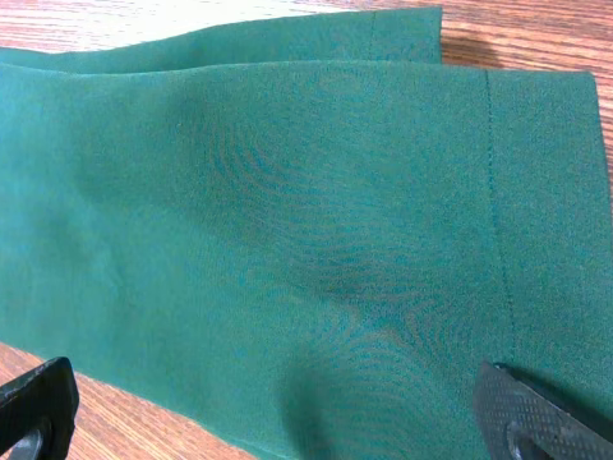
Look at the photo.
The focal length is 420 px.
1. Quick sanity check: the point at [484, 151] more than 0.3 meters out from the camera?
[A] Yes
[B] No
B
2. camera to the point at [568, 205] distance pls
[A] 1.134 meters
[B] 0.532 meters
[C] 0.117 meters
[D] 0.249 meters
C
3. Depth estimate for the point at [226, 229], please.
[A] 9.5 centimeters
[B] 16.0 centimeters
B
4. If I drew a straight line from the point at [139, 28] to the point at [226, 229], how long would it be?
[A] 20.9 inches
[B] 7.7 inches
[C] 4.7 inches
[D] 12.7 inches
C
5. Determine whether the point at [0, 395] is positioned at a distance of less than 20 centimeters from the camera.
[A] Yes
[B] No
A
